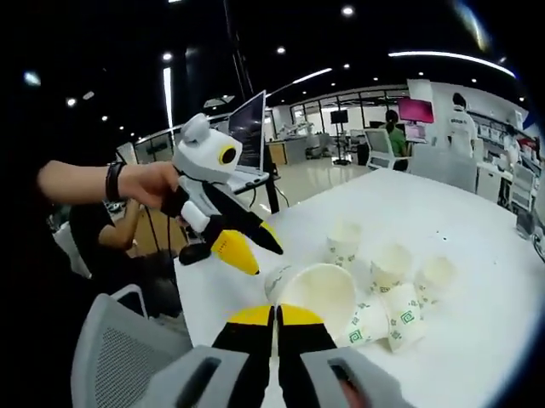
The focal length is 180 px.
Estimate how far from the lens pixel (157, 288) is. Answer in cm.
That's 67.2 cm.

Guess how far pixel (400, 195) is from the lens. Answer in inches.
About 23.1 in from the camera.

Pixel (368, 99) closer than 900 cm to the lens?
Yes

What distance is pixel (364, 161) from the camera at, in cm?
The depth is 357.9 cm.

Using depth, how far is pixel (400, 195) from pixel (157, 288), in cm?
They're about 114.7 cm apart.

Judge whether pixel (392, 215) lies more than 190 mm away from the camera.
Yes

